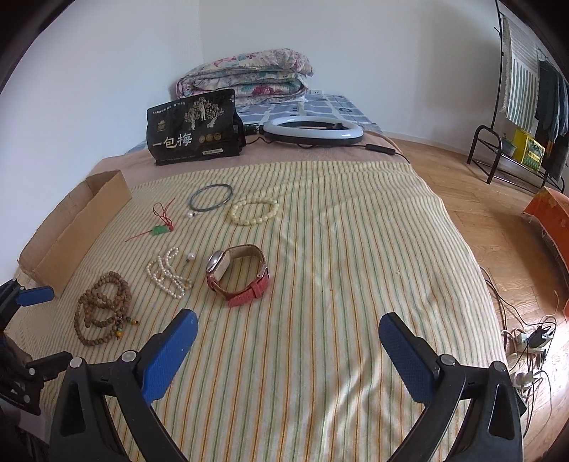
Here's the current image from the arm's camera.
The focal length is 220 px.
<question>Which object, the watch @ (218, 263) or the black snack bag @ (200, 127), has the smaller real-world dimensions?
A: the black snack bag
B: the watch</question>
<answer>B</answer>
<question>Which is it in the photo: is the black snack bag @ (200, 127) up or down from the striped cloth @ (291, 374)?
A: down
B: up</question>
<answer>B</answer>
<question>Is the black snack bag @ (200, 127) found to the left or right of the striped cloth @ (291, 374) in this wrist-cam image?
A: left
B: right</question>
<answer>A</answer>
